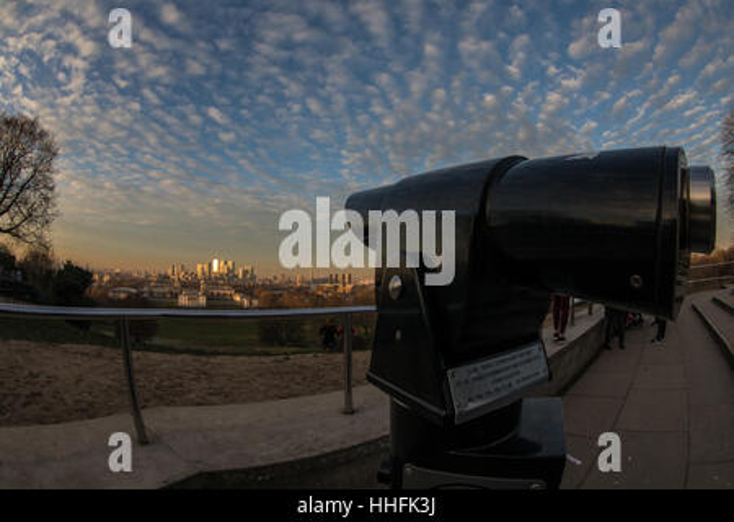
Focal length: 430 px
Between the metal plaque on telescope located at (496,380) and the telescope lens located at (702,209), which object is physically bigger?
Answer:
metal plaque on telescope
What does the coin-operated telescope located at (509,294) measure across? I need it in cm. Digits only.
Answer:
34.5
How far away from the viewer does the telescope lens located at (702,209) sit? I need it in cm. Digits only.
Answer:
37.8
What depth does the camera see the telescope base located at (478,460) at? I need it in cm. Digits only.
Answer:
47.0
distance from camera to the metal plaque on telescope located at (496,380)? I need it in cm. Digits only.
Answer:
50.0
